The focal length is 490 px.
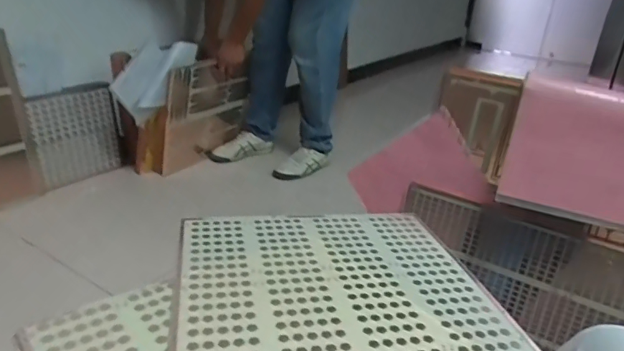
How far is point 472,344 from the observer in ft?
1.48

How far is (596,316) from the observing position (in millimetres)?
683

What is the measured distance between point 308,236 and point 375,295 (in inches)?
5.36

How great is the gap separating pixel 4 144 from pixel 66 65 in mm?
293

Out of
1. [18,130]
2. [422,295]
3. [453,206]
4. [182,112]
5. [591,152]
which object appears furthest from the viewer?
[182,112]

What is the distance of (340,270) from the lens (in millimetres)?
551

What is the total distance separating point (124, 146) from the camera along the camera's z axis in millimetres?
1679

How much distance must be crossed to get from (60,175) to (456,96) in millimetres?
1299

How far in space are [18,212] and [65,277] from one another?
39.1 centimetres

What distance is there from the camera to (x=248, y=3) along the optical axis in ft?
4.98

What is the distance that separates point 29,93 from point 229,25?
628 millimetres

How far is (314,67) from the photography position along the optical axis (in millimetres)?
1571

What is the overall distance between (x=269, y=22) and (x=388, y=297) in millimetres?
1222

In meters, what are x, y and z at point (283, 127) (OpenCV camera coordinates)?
(-0.111, -0.182, 1.878)

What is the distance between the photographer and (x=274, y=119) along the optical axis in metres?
1.85

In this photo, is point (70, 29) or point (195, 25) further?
point (195, 25)

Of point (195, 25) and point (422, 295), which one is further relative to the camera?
point (195, 25)

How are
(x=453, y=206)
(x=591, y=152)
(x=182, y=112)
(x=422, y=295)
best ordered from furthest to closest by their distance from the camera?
(x=182, y=112)
(x=453, y=206)
(x=591, y=152)
(x=422, y=295)

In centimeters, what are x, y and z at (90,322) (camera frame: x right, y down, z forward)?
(-20.1, 13.4, 44.6)

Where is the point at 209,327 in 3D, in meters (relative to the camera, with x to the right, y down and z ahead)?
(-0.094, 0.139, 0.449)

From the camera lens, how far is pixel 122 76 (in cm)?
141.9

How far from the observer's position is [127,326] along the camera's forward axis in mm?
445

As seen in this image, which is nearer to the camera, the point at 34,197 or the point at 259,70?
the point at 34,197
